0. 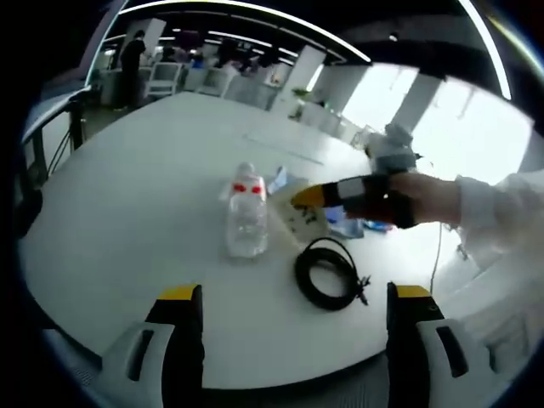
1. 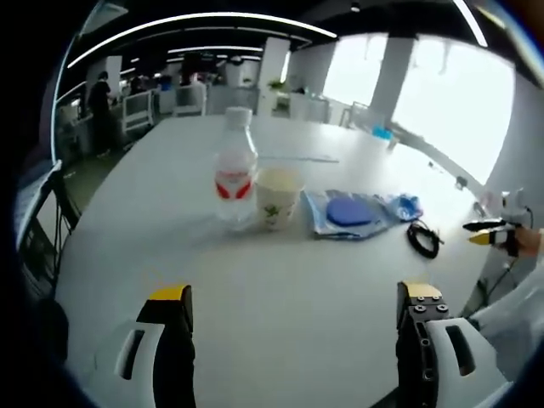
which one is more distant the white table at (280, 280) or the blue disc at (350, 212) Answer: The blue disc.
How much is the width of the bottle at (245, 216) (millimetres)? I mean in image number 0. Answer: ~54 millimeters.
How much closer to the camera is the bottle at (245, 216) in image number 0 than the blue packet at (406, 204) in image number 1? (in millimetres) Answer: 201 millimeters.
